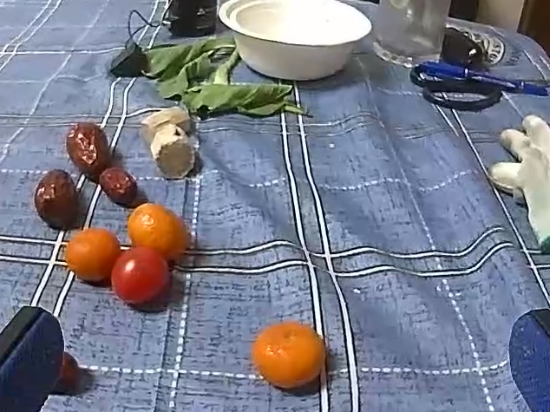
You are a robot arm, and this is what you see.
**If someone blew on the red tomato at <140, 276> from the side facing the middle of the photo, which way would it drift in the image, left or right?**
left

**Suppose someone pokes the red tomato at <140, 276> so it slides left in the picture; does it go away from the centre or toward the centre of the frame?**
away from the centre

